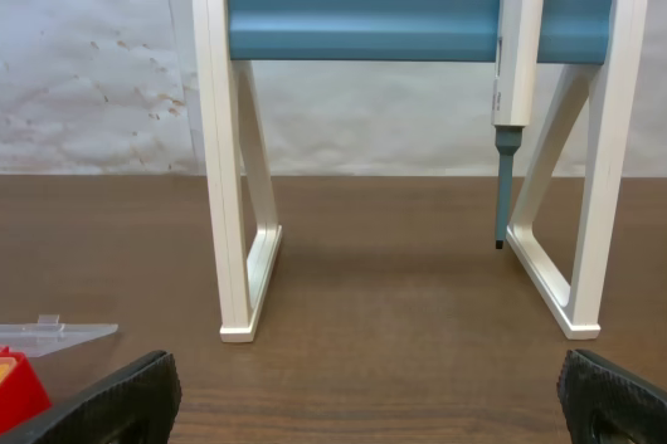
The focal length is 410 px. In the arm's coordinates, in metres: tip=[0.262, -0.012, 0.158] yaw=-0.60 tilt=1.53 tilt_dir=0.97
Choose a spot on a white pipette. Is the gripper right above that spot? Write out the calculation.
White pipette: pixel (511, 69)
Spot straight below the gripper: below the image
Gap right in the image ≈ 0.087 m
Gap up in the image ≈ 0.208 m
Image right, in the arm's axes = (cos(yaw), sin(yaw)) = (cos(-0.60), sin(-0.60)) = (0.825, -0.565)
Image up, in the arm's axes = (-sin(yaw), cos(yaw)) = (0.565, 0.825)
Move = gap right * image right + gap up * image up = 0.087 * (0.825, -0.565) + 0.208 * (0.565, 0.825) = (0.189, 0.122) m
Target = tip + move = (0.262, -0.012) + (0.189, 0.122) = (0.451, 0.110) m
Distance to move = sqrt(0.189^2 + 0.122^2) = 0.225 m
Lined up (within 0.02 m)? 0.225 >= 0.02, so no
